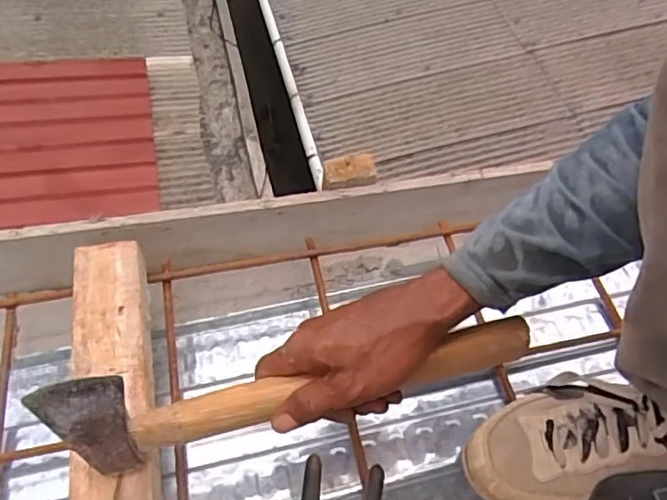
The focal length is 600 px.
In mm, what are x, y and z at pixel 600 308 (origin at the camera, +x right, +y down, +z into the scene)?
(273, 60, 614)

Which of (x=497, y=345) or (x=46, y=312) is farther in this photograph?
(x=46, y=312)

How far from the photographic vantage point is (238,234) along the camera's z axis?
0.66 metres

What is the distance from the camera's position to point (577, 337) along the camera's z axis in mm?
588

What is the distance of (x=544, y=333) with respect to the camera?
59.9cm

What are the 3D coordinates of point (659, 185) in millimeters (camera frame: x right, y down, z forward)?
(126, -25, 232)

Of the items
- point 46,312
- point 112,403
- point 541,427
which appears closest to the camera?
point 112,403

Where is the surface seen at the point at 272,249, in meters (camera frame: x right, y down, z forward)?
(-0.070, -0.001, 0.693)

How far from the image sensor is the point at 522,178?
2.194 ft

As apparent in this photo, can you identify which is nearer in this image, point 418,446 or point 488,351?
point 488,351

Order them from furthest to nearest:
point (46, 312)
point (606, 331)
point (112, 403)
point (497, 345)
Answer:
point (46, 312), point (606, 331), point (497, 345), point (112, 403)

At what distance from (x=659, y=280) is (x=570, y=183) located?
0.12m

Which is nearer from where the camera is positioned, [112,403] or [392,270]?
[112,403]

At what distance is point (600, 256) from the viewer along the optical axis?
0.40 m

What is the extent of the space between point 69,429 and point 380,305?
0.719 ft

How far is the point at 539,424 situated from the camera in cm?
50.1

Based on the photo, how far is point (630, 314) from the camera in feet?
1.11

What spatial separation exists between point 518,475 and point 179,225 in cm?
39.0

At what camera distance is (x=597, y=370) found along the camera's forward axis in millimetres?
582

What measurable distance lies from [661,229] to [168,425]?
1.077ft

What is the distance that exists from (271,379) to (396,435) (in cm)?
16.3

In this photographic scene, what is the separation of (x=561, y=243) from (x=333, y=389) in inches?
7.03

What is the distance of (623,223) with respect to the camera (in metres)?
0.39
